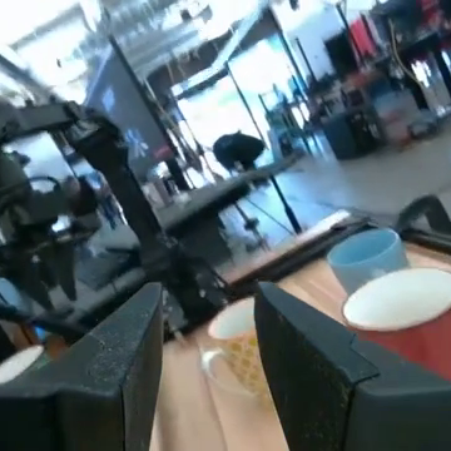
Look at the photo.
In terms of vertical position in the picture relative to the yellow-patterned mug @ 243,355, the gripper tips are further up.
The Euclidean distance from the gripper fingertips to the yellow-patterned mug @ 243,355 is 0.364 m.
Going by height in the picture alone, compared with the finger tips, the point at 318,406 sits lower.
